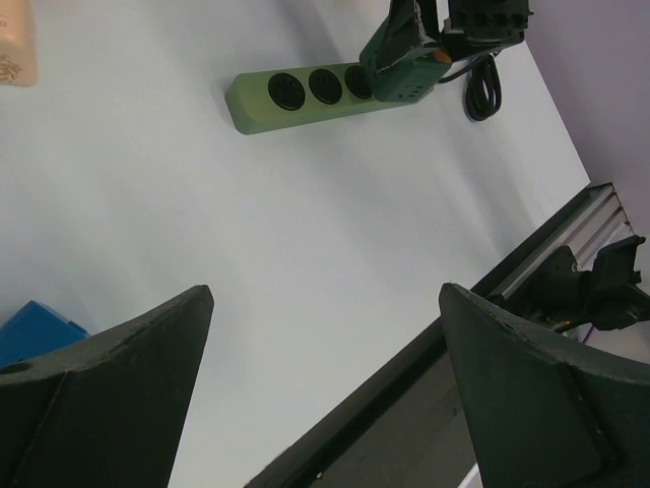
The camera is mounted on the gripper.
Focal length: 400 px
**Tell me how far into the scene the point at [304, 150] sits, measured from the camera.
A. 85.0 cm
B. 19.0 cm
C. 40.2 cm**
C. 40.2 cm

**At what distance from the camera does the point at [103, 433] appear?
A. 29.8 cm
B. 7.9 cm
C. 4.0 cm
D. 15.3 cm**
B. 7.9 cm

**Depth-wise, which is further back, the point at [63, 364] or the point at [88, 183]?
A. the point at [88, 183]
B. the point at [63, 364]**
A. the point at [88, 183]

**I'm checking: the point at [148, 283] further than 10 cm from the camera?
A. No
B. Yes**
B. Yes

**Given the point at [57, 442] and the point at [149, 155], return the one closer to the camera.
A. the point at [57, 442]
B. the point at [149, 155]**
A. the point at [57, 442]

